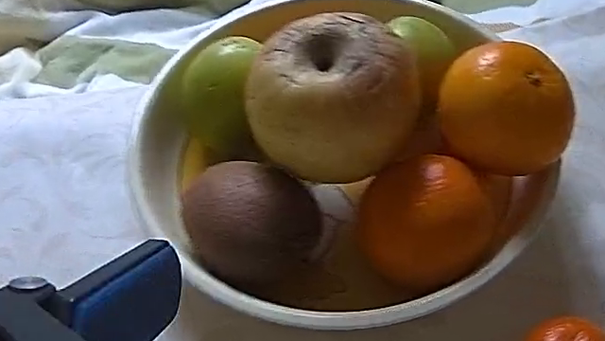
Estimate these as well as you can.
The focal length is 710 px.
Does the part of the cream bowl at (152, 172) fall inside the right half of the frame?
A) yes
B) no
B
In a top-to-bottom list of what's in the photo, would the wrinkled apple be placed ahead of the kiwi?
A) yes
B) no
A
